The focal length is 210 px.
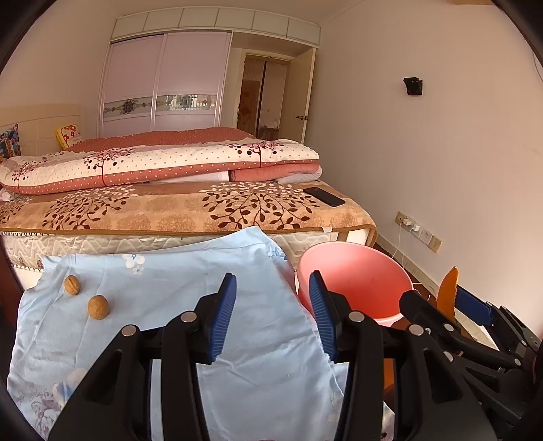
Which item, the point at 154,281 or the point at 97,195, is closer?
the point at 154,281

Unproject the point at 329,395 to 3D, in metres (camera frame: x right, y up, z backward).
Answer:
(0.065, -0.193, -0.168)

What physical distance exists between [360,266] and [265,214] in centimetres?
29.0

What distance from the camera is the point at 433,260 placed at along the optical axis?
101.4 cm

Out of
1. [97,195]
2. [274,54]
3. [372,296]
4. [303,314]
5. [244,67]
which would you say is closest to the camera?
[303,314]

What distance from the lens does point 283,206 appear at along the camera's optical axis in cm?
62.5

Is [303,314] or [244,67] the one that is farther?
[244,67]

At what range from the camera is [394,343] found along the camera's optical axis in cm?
6.6

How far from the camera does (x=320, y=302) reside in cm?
9.6

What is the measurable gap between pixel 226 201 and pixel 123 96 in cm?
270.5

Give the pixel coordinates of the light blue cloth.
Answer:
[190,305]

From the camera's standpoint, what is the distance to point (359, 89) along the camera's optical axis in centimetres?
153.5

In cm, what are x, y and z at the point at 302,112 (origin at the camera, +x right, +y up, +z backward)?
(41.5, 149.2, -251.1)

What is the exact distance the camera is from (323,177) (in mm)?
2328

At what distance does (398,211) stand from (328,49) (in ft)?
7.106

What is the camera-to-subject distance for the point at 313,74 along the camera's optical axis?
7.380ft

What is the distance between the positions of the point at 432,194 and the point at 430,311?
52.37 inches

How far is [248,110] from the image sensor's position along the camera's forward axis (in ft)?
10.840
